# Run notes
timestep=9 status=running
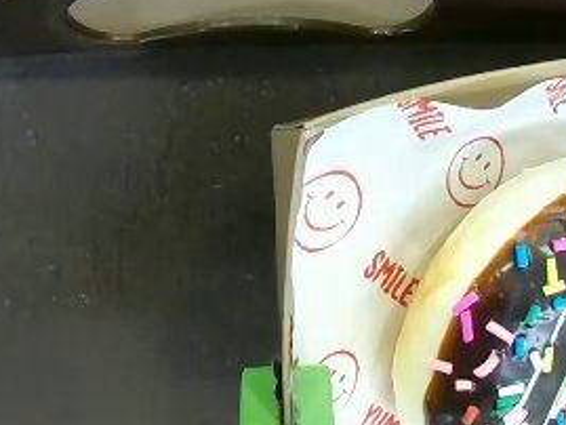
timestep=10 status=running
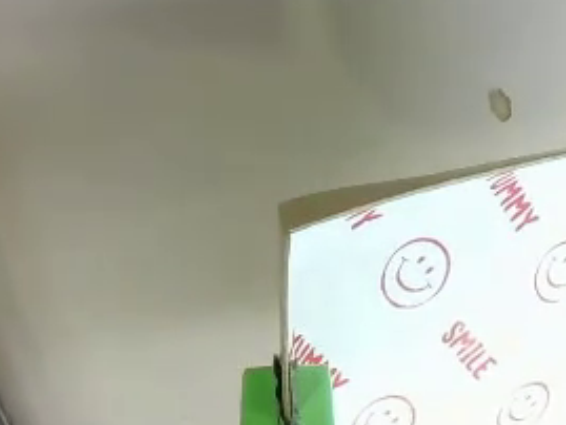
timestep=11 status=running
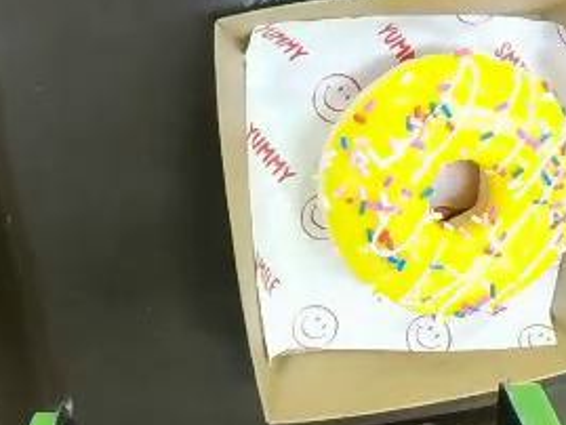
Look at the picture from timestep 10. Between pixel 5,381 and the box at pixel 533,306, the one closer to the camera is the box at pixel 533,306.
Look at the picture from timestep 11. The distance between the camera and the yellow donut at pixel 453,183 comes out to 26.5 centimetres.
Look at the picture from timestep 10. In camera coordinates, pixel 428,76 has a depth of 31.9 centimetres.
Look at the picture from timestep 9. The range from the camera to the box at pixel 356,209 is 14.8 centimetres.
